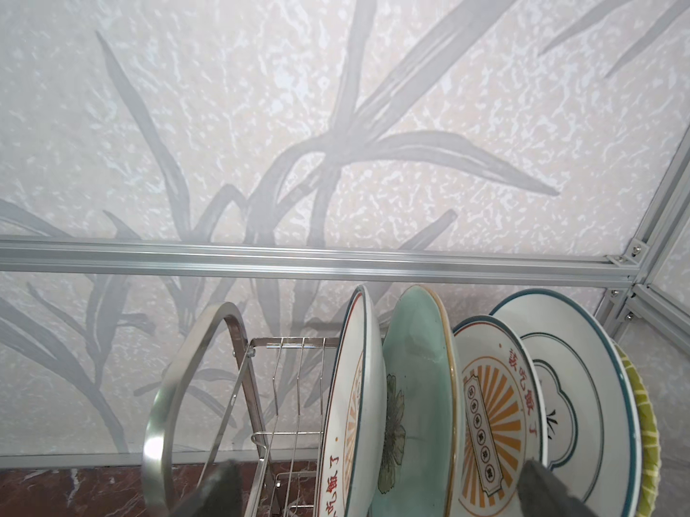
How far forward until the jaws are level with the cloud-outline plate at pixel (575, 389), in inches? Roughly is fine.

5 inches

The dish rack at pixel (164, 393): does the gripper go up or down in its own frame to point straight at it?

down

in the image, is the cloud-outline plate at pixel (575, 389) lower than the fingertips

no

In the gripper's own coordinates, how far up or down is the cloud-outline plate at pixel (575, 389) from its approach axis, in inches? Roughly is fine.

3 inches down

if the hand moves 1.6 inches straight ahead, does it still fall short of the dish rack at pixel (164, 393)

yes

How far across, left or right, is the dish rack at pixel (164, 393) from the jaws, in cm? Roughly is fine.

14 centimeters left

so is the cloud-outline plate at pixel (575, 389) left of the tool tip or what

no

